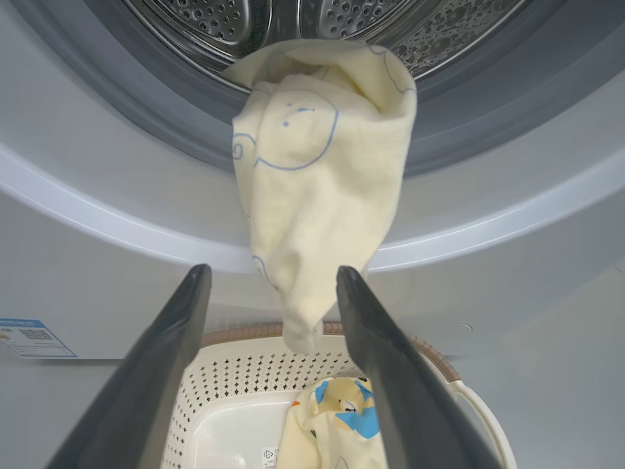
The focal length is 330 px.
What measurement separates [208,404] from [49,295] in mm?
235

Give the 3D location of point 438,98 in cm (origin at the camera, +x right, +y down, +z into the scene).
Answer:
(8.5, -9.2, 22.8)

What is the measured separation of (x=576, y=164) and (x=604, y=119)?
0.111 feet

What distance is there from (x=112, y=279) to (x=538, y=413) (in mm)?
568

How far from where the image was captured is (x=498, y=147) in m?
0.21

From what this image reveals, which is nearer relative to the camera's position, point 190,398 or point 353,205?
point 353,205

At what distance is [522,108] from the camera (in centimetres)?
19.1

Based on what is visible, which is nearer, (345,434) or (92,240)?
(92,240)

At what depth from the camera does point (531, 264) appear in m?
0.30

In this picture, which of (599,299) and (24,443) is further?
(599,299)

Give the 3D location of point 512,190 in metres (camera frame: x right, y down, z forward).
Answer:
(0.142, -0.032, 0.248)

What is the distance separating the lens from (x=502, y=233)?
0.863ft

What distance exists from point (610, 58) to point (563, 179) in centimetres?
8.8

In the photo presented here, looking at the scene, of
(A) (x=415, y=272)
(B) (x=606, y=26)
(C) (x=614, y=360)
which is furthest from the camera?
(C) (x=614, y=360)

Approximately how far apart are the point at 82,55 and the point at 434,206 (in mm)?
233

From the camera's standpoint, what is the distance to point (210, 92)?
0.18 meters

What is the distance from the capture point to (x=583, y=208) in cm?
24.6

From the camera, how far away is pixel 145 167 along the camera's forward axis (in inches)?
6.80

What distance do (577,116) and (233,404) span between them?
0.42m

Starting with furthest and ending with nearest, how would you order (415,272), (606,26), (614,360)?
(614,360) → (415,272) → (606,26)

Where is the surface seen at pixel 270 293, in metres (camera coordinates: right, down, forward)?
(-0.036, 0.050, 0.278)

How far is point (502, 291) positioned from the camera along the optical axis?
1.130 ft

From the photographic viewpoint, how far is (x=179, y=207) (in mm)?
202
